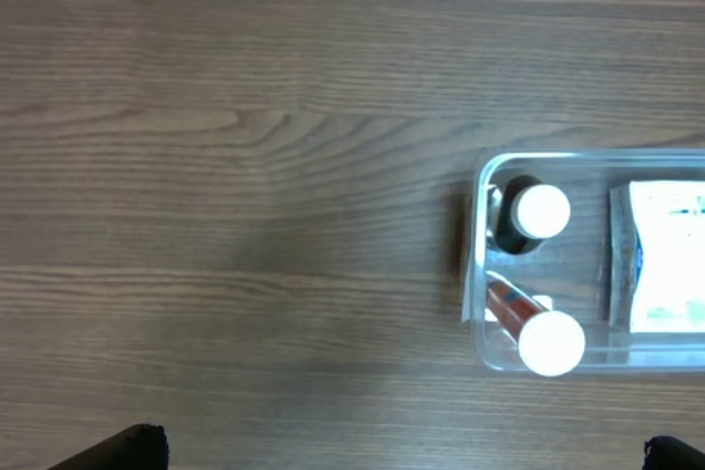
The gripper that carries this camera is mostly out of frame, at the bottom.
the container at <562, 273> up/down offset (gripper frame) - 3.9 inches down
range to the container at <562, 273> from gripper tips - 13.0 inches
